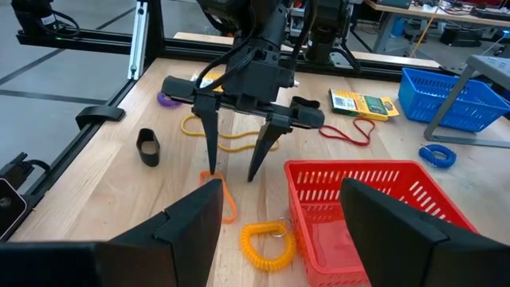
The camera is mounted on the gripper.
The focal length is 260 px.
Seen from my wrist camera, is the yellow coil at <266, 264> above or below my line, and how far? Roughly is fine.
Down by 13 cm
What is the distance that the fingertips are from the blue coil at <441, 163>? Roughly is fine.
~36 cm
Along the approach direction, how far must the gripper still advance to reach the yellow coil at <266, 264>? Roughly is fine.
~8 cm
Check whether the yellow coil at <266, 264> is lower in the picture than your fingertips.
Yes
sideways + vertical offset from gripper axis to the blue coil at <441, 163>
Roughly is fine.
Right by 26 cm, down by 10 cm
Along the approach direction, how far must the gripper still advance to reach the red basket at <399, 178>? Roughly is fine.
~16 cm
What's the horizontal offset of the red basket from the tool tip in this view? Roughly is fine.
Right by 15 cm
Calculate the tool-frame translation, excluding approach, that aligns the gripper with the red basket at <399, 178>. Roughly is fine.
Right by 15 cm, down by 8 cm
